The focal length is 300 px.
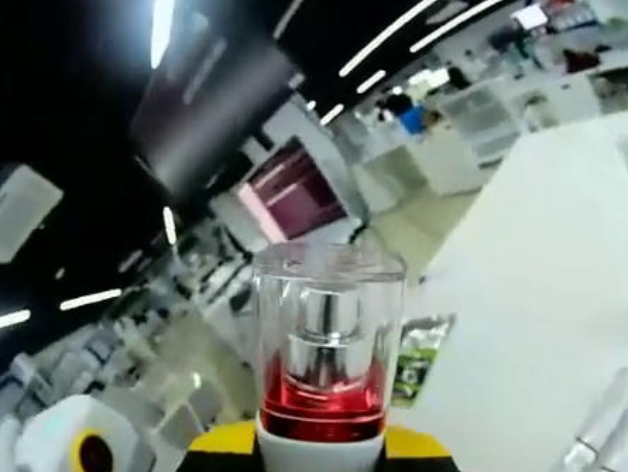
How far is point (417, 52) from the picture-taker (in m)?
4.105

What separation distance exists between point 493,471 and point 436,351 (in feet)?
0.647

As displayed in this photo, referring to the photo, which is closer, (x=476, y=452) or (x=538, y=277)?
(x=476, y=452)

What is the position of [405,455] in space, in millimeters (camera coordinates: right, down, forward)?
(28, 65, 69)

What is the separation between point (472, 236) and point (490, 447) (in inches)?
17.14

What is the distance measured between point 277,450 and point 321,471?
0.015 m

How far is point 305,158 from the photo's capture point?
2.053 ft

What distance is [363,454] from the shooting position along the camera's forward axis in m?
0.066

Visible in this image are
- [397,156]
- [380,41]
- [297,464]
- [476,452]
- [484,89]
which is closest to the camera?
[297,464]

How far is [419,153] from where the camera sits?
2.644 m

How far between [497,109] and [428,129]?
3.484ft

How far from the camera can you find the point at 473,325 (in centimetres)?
35.1

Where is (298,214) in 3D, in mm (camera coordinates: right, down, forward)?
(-38, -54, 731)

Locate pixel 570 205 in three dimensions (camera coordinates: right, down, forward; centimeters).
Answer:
(45.9, -8.1, 39.4)

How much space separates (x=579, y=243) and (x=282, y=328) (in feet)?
1.543

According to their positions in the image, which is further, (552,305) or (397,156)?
(397,156)

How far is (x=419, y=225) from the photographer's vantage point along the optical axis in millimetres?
2657

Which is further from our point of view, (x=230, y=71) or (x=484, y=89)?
(x=484, y=89)

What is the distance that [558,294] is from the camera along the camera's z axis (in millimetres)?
282

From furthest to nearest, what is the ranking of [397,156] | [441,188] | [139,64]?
[397,156] → [441,188] → [139,64]

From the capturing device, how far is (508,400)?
0.727 feet

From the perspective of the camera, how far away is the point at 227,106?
0.570 m

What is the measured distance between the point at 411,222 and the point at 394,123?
1.045 metres
